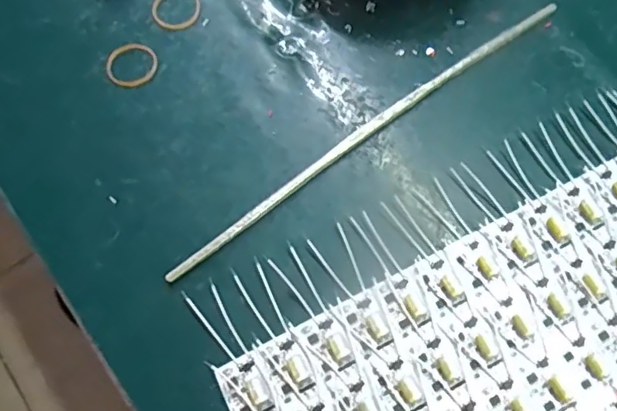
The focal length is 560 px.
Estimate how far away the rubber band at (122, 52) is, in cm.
33.8
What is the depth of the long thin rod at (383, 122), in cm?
32.6
